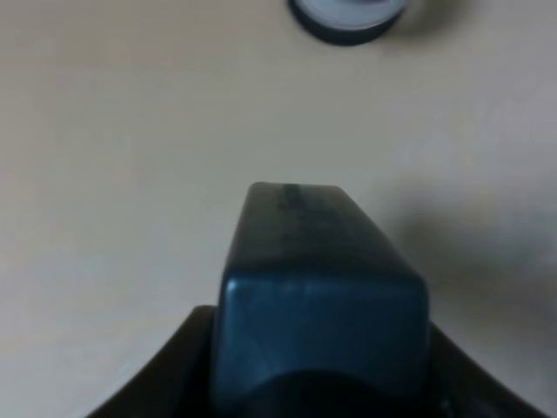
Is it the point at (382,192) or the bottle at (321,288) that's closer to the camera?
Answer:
bottle at (321,288)
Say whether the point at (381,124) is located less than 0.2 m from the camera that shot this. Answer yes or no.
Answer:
no
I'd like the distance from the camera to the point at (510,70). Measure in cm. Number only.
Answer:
34.9
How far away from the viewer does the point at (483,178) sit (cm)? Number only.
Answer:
35.1
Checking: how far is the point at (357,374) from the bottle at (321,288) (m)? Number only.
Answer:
0.014
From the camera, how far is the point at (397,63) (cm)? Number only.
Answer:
34.8
